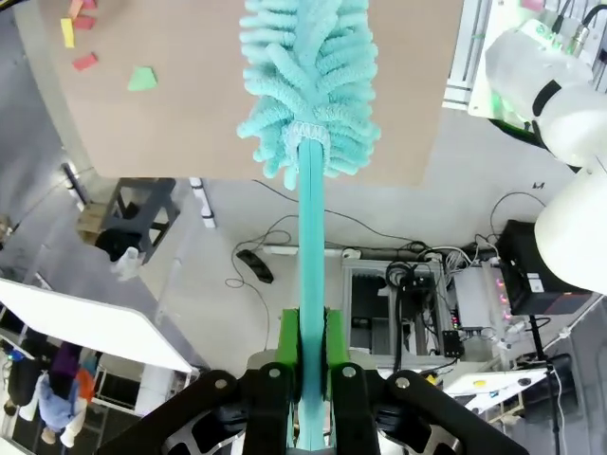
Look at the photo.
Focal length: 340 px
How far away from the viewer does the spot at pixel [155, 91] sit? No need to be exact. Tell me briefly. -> About 45 centimetres.
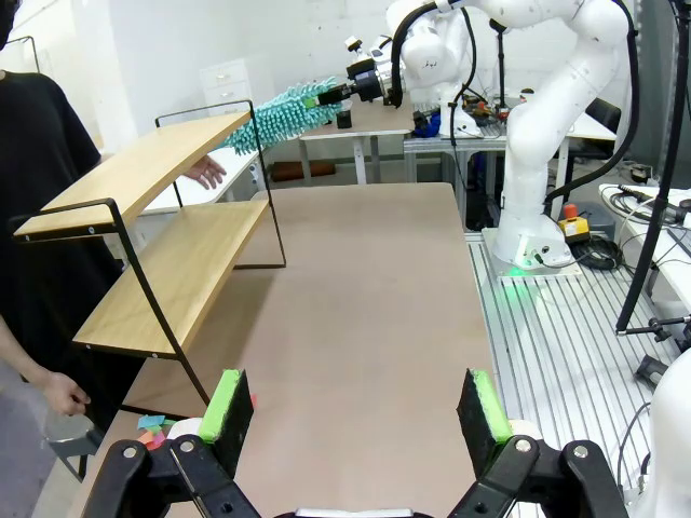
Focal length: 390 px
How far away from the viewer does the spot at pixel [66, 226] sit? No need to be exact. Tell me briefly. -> About 34 centimetres.
